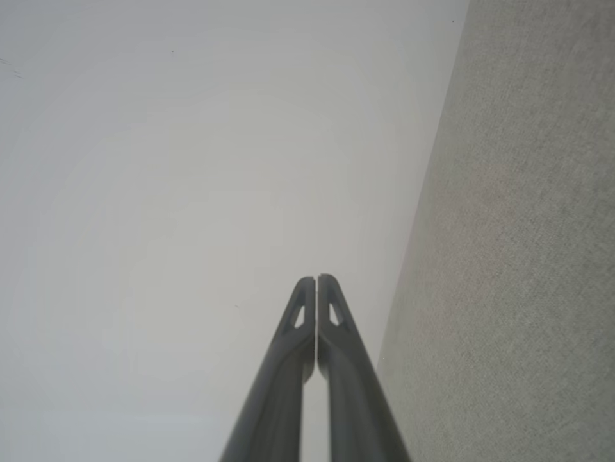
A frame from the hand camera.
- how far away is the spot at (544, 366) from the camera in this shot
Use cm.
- 17.9 cm
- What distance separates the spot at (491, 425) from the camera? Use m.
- 0.230 m
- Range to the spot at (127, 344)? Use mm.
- 655 mm
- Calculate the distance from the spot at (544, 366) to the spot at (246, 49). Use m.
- 0.509 m
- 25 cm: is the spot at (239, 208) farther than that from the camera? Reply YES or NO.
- YES
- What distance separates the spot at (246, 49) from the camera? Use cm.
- 46.7 cm
